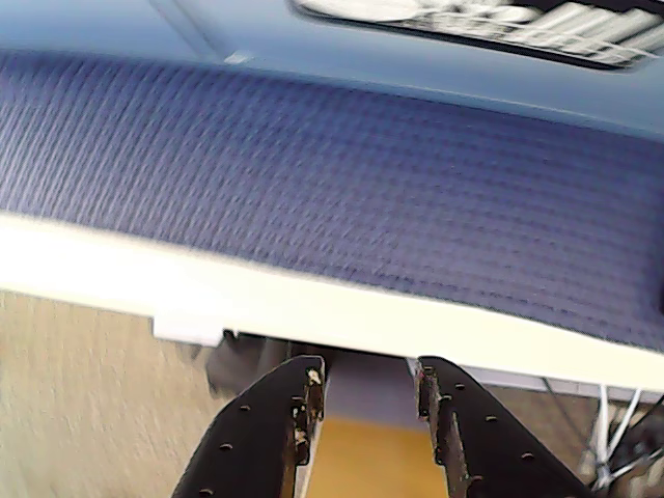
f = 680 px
Can you tell how far pixel (263, 252) is from the camera (centimetres)? A rough figure will do. Spell it out.
twenty-nine centimetres
Estimate the distance between the camera and pixel (115, 72). Answer in centimetres. A rough figure will do. Spell it out.
twenty-eight centimetres
Kindly provide the distance between pixel (32, 139) and pixel (263, 252). Answer in centimetres. A rough figure will do. Spell it out.
eleven centimetres
What's the camera's distance to pixel (392, 183) (centimetres)? A rough figure will do. Spell it out.
twenty-eight centimetres
what is distance of pixel (32, 139) to the camera
Answer in centimetres. A rough figure will do. Spell it out.
twenty-eight centimetres
What's the depth of pixel (545, 202) in this frame (centimetres)? A rough figure will do. Spell it out.
twenty-eight centimetres
